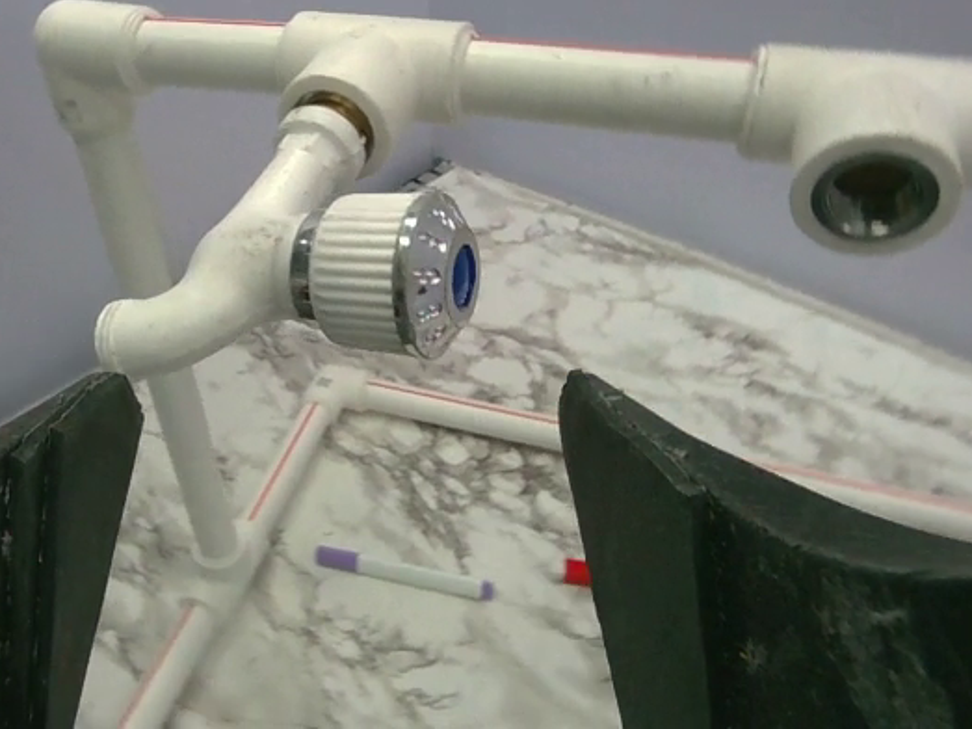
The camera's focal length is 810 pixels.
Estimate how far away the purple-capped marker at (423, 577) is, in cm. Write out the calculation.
Real size ~ 12.4 cm
Edges: (314, 553), (494, 593)
Size in pixels = sqrt((494 - 314)**2 + (593 - 553)**2) = 184 px
Distance from the camera = focal length * real size / size in pixels = 810 * 12.4 / 184 = 54.6 cm
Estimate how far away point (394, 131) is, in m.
0.245
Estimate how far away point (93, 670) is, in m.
0.506
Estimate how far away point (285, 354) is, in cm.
73.0
